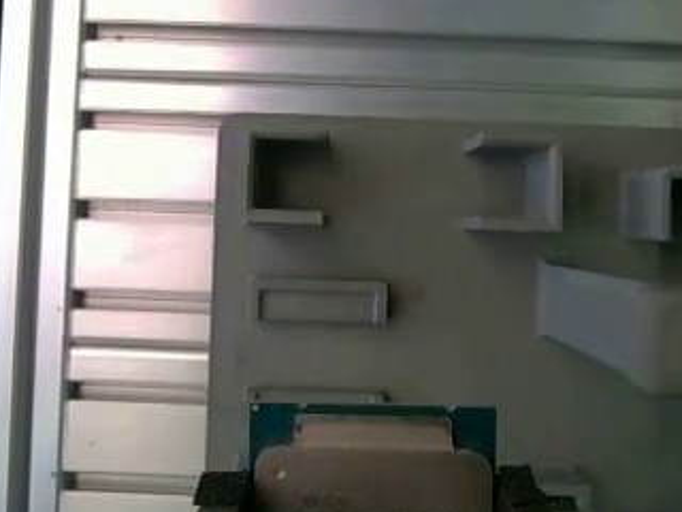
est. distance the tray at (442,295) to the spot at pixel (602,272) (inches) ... 3
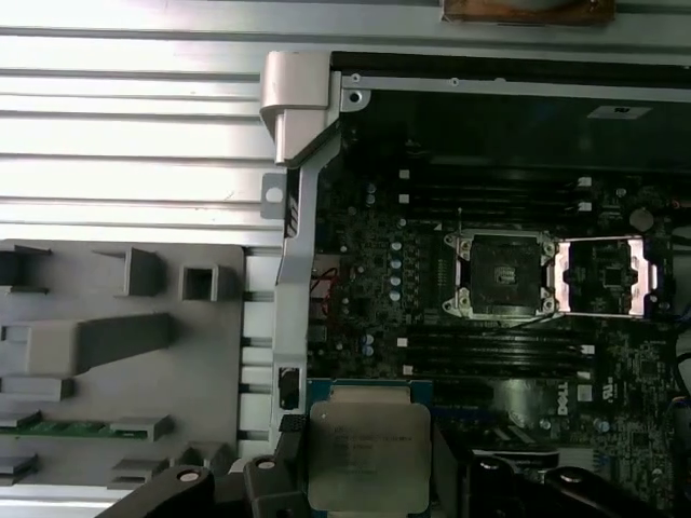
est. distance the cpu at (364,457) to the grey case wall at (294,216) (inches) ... 5
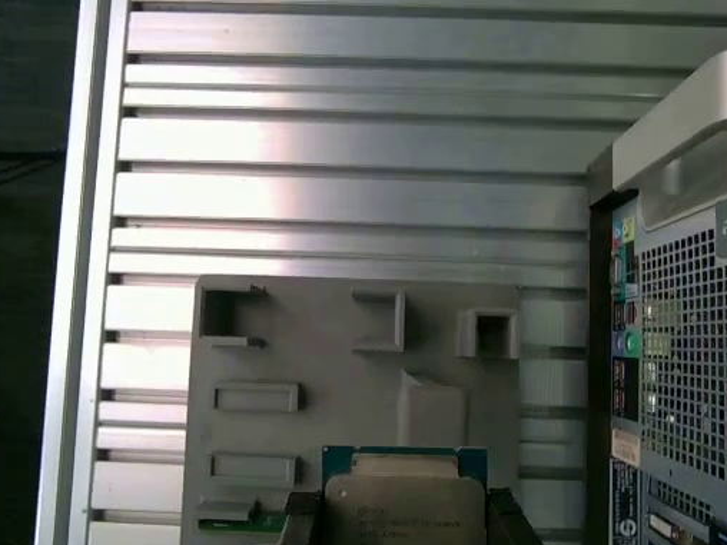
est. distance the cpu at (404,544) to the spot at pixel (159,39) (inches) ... 15
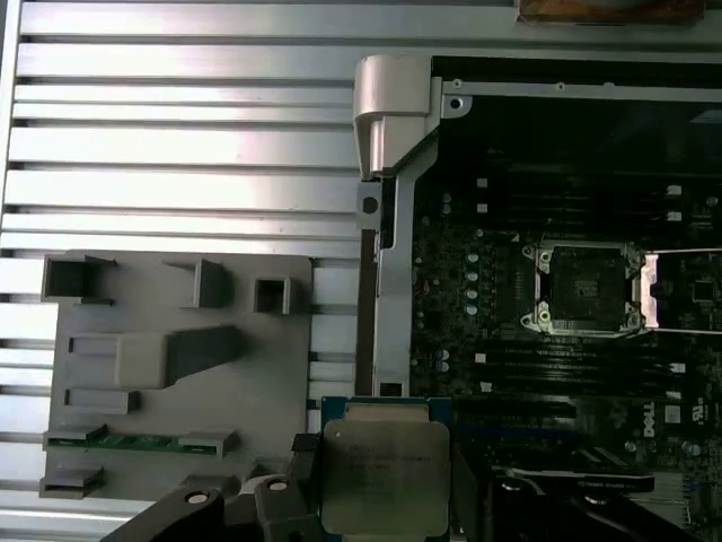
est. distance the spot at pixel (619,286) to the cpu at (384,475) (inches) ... 11
